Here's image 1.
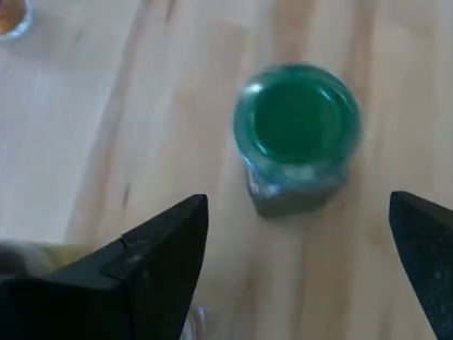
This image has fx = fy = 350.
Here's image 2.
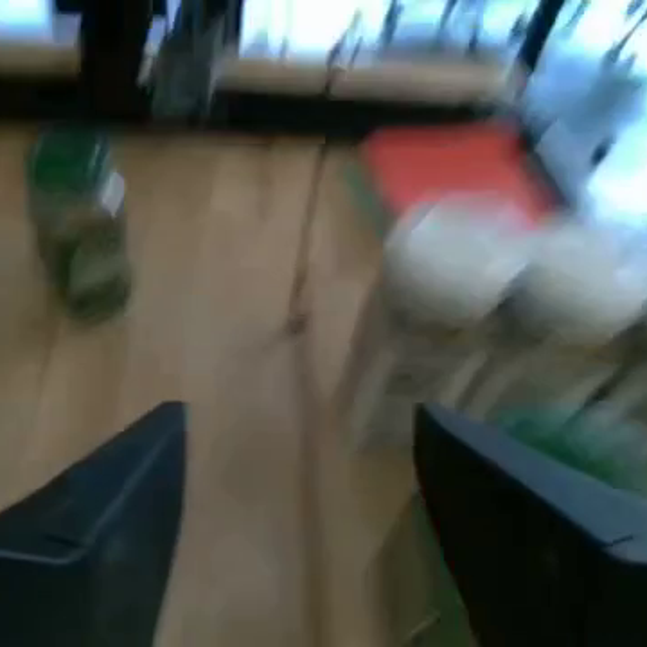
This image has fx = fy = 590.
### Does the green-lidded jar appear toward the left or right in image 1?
Right

